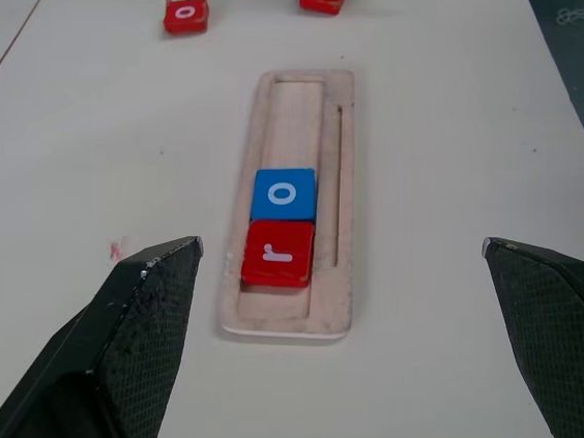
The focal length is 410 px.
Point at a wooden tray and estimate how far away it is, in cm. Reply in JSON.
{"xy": [300, 128], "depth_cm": 23.1}
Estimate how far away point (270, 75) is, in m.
0.252
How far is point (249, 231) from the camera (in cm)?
19.2
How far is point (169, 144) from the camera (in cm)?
22.7
